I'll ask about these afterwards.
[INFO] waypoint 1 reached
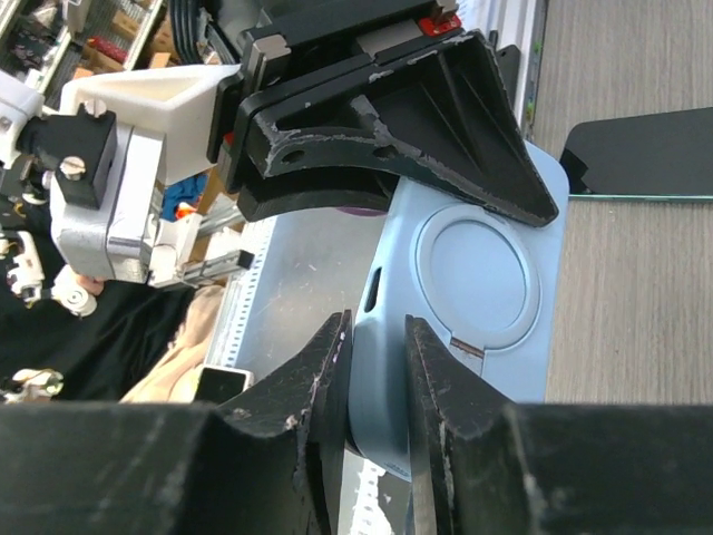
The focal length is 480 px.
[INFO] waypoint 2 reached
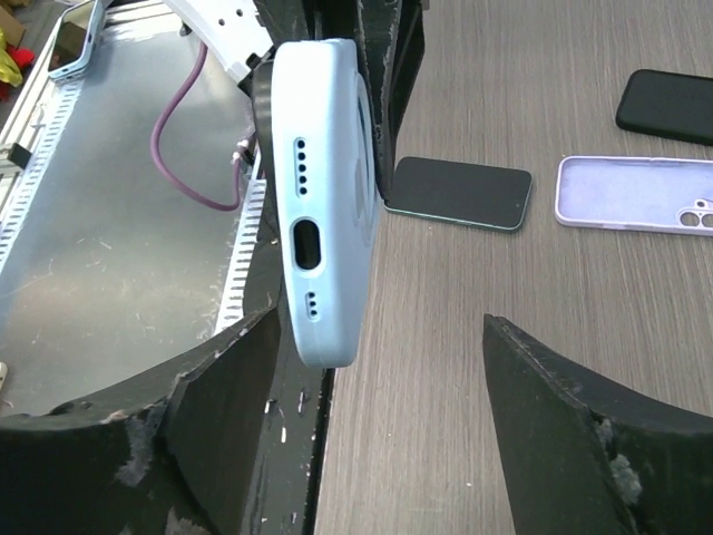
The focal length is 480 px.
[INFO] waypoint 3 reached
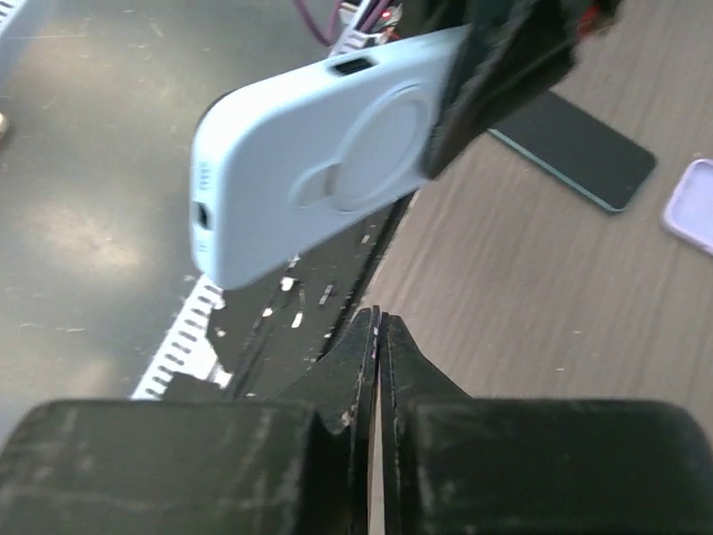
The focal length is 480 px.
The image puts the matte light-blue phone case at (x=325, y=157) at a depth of 15.2 cm.
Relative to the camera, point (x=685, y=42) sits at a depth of 44.7 cm.
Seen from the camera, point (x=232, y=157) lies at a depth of 12.1 cm.
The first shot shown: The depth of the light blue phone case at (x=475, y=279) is 17.3 cm.
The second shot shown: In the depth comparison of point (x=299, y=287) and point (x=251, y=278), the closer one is point (x=299, y=287).
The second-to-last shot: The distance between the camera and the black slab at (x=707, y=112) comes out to 44.3 cm.
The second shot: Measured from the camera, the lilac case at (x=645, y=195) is 43.6 cm away.
